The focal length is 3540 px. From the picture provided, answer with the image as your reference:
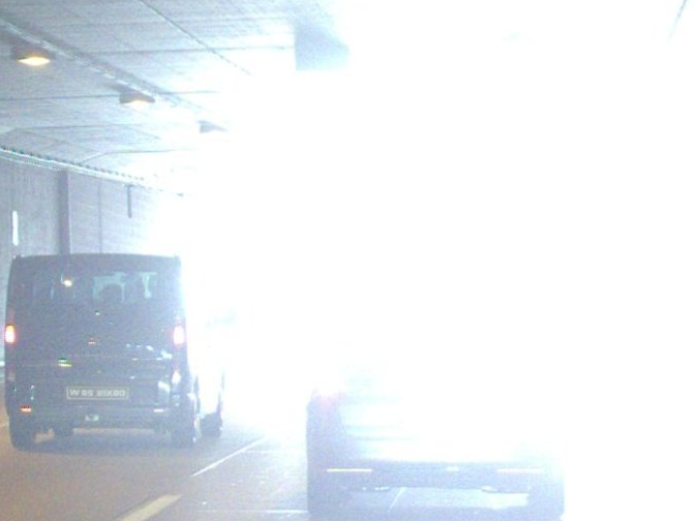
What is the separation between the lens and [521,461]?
22.8 metres

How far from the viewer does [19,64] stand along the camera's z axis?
167 ft

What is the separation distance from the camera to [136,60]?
52.0 metres

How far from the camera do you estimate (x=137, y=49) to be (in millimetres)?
49285

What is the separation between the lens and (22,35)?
4605 cm

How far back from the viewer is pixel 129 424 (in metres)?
34.2

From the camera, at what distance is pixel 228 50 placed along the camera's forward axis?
49.7m
